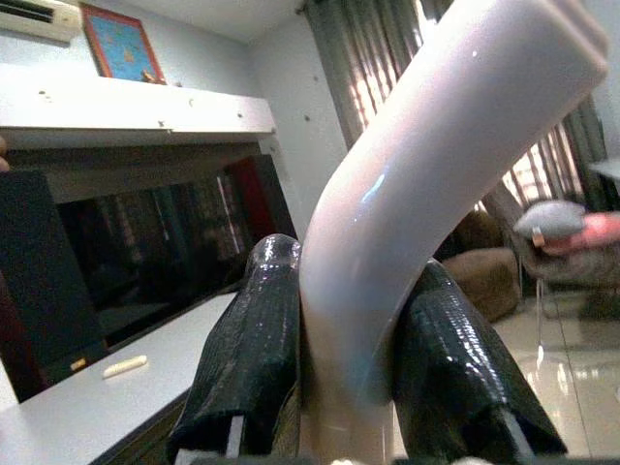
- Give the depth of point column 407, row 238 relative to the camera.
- It's roughly 6.1 cm from the lens.
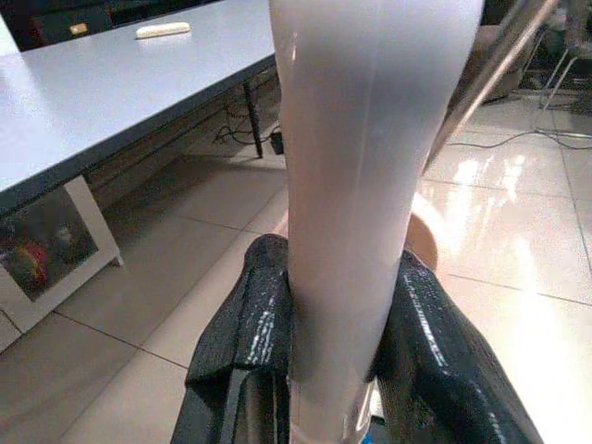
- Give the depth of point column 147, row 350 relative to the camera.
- It's roughly 95.7 cm from the lens.
